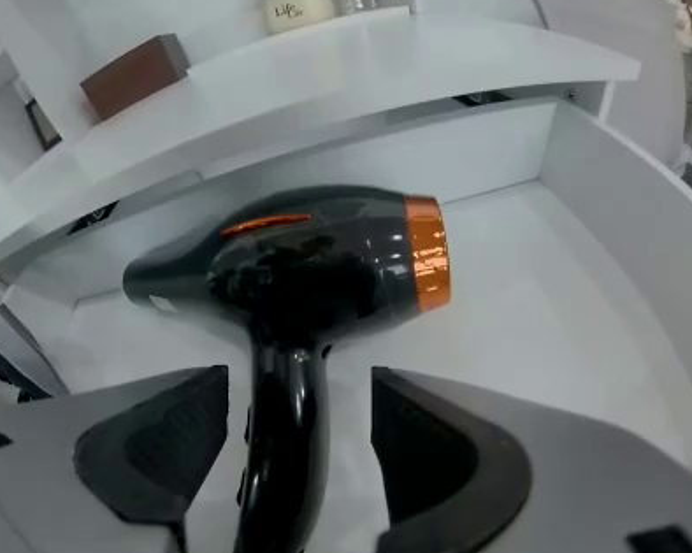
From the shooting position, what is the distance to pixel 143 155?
10.9 centimetres

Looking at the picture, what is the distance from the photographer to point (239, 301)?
116 millimetres

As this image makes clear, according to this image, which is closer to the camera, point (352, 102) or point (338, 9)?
point (352, 102)

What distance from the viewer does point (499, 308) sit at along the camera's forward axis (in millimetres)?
172

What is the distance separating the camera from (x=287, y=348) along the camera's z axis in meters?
0.127

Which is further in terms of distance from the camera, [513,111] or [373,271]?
[513,111]

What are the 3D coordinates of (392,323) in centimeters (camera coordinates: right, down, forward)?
(2.1, 2.2, 12.3)

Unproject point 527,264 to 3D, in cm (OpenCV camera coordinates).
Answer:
(13.8, -0.6, 18.8)

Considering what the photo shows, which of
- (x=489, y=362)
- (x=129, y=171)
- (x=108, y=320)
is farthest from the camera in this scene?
(x=108, y=320)

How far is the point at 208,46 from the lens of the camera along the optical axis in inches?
16.68

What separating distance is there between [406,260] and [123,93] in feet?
2.001

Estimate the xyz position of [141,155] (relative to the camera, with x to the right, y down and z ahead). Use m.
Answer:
(-0.113, -0.066, 0.110)

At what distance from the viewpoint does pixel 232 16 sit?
391mm

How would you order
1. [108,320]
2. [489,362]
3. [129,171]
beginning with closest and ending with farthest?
[129,171]
[489,362]
[108,320]

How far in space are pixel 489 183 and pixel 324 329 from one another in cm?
21.3

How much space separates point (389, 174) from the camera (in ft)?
0.657

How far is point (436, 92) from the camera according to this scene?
11.7cm

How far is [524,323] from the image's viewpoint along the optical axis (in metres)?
0.162

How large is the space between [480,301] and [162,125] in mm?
259

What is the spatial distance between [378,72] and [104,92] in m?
0.576

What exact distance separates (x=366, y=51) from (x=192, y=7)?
580 millimetres

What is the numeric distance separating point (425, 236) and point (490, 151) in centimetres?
16.1

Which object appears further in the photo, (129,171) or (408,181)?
(408,181)
